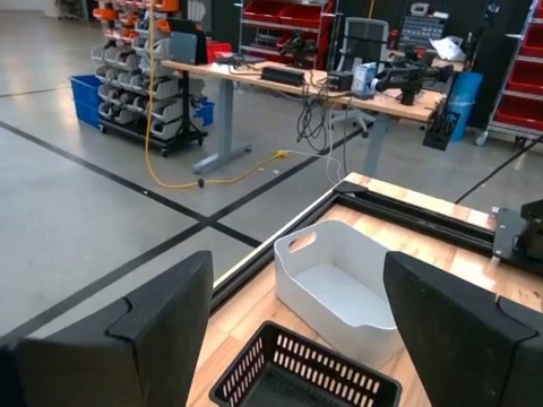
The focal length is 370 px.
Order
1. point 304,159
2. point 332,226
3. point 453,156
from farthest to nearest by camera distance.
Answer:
1. point 453,156
2. point 304,159
3. point 332,226

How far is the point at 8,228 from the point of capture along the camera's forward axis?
198.4 centimetres

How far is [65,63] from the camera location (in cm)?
517.5

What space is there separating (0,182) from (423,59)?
9.074 feet

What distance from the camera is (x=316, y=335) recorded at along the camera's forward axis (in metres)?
0.467

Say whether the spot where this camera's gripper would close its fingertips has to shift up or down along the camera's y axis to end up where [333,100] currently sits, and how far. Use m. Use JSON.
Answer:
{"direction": "up", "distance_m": 0.591}

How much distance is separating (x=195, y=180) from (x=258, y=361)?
2.424 m

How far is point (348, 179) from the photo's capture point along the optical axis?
0.884 metres

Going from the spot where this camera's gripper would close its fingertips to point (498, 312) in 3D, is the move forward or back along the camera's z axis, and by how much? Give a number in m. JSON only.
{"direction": "back", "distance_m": 0.042}

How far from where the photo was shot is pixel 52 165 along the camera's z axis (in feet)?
8.843

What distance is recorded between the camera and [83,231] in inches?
80.40

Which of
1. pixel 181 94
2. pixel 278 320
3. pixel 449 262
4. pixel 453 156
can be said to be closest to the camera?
pixel 278 320

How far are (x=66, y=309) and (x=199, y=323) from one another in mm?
1739

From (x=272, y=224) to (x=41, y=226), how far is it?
4.361ft

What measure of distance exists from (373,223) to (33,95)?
183.87 inches

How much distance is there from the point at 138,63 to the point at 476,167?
10.017 ft

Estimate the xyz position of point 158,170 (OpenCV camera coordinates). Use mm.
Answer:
(-867, -256, 2809)

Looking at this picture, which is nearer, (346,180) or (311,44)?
(346,180)

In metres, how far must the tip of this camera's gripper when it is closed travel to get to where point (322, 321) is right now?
0.365

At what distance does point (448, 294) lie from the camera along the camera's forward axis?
0.076 meters

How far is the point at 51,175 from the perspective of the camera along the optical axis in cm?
255.6

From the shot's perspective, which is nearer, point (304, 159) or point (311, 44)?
point (311, 44)

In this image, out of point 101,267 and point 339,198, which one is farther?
point 101,267

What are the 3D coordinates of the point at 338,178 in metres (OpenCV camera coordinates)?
(0.545, -0.206, 2.984)

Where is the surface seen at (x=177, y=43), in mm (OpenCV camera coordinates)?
(-645, -1091, 2487)

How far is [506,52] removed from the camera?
12.233ft

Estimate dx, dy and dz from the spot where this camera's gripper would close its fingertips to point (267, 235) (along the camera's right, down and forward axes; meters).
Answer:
(-0.034, 0.173, 2.083)
